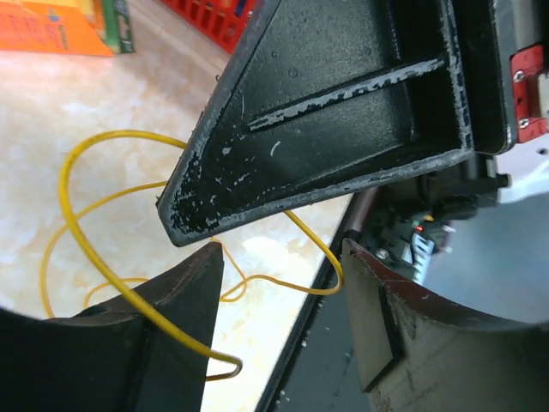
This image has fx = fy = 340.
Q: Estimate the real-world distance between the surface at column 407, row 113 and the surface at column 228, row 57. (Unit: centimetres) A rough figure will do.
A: ~36cm
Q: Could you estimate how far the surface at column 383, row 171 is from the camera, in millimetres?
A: ~86mm
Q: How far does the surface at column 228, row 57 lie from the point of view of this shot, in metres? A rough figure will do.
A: ~0.40m
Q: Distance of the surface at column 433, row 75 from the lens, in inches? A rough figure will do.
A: ~3in
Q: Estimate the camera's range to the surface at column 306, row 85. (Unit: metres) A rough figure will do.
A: ~0.08m
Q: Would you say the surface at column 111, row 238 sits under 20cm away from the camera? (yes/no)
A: no
